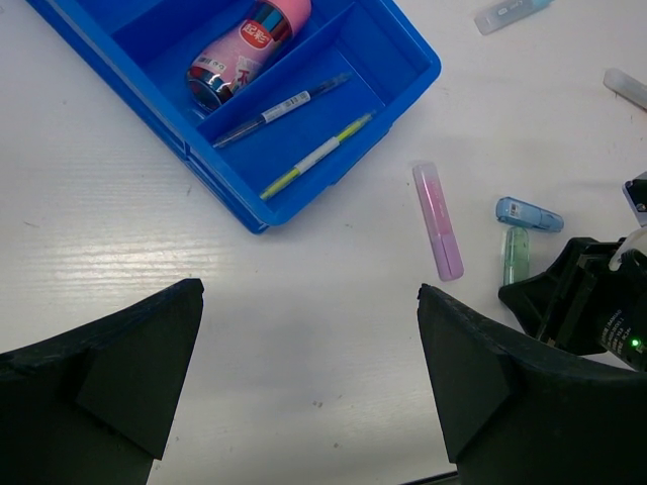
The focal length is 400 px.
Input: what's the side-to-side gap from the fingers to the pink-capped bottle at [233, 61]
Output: left: 65 mm
